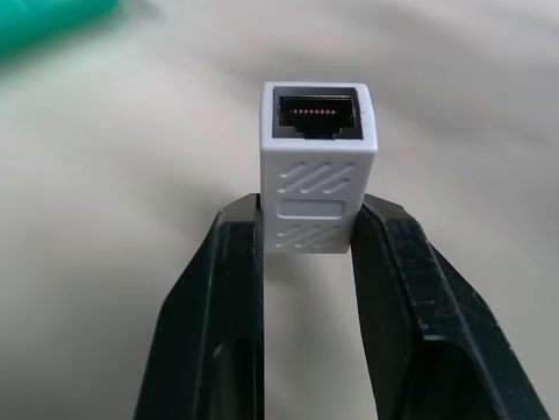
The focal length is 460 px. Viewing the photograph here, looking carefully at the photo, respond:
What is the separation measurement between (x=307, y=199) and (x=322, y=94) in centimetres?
2.0

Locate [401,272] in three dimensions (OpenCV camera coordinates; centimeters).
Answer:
(1.8, 0.9, 7.0)

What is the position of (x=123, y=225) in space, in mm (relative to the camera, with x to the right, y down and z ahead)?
(-45, 4, 131)

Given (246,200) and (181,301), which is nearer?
(181,301)

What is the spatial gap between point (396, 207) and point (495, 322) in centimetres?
3.3

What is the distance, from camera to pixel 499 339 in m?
0.063

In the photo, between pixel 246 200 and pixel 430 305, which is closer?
pixel 430 305

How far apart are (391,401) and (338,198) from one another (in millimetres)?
37

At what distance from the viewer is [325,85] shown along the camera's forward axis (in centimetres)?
8.7

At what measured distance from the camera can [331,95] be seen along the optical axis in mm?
87

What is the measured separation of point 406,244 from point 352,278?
1.39 inches

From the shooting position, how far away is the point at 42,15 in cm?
16.6

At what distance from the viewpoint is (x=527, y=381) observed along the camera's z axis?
6.0cm

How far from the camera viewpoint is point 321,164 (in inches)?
3.24

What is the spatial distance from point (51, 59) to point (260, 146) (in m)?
0.148

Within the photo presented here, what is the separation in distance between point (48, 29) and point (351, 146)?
0.157 m

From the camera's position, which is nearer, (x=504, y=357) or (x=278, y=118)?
(x=504, y=357)

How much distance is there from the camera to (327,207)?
9.1cm

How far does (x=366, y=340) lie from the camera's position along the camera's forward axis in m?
0.082

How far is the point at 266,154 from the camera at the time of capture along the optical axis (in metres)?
0.081

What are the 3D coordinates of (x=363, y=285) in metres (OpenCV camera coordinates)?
(0.016, 0.014, 0.088)
